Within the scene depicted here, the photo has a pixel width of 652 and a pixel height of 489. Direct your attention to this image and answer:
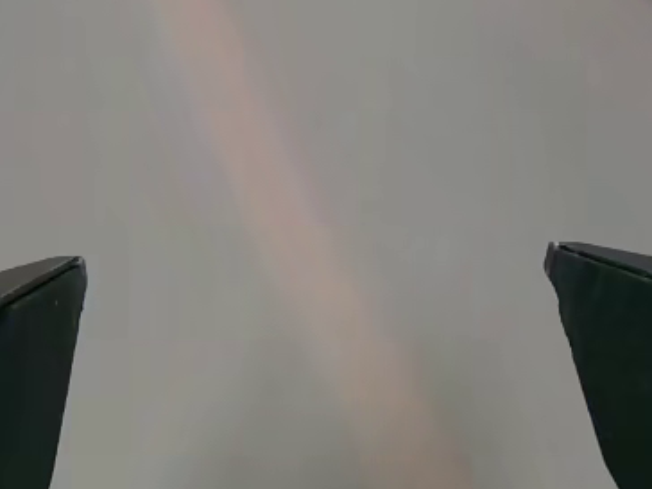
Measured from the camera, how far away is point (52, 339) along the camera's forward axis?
8.6cm

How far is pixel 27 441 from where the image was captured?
0.078m

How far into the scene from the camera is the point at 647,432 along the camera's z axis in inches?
3.44

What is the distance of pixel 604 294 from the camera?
0.309 feet
